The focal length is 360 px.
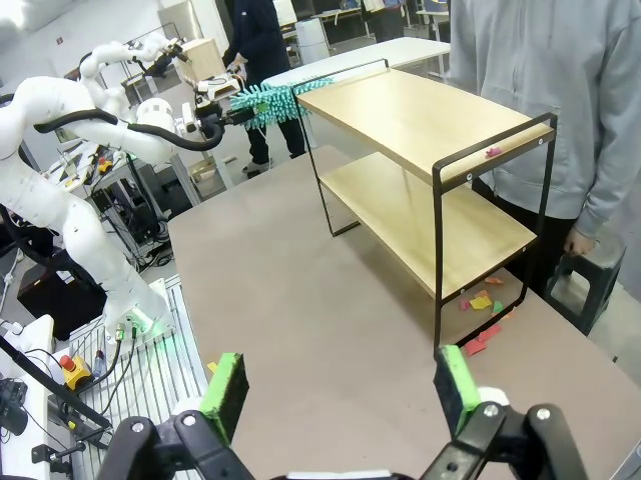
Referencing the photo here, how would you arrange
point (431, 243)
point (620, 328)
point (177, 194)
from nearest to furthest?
1. point (431, 243)
2. point (620, 328)
3. point (177, 194)

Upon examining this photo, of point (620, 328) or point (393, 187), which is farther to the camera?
point (620, 328)

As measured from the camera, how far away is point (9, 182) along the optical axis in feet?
1.740

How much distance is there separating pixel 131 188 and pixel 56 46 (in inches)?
176.81

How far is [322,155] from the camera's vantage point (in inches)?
45.19

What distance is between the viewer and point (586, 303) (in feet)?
3.883

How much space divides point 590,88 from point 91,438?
4.250 ft

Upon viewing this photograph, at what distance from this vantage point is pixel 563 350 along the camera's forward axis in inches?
19.42

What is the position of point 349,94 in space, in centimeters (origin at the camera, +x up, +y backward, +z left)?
(27.0, -59.7, -5.2)

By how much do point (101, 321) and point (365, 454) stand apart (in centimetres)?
94.8

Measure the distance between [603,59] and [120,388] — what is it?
1.319m

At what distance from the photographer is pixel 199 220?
1.039 m

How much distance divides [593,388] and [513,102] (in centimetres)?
57.6

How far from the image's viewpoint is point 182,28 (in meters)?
5.158

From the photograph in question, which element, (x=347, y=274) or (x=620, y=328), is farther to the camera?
(x=620, y=328)

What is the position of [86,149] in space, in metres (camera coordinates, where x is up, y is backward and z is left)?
(0.827, -2.523, 1.955)

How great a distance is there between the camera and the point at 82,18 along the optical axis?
168.25 inches

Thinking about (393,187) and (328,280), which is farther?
(328,280)

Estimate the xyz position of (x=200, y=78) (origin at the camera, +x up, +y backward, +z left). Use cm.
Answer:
(109.5, -207.6, 76.6)

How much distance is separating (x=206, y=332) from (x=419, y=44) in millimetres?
2241

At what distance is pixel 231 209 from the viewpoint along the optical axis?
1.038 meters

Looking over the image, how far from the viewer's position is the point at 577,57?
46.8 cm

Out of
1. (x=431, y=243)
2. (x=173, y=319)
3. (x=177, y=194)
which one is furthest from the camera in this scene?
(x=177, y=194)
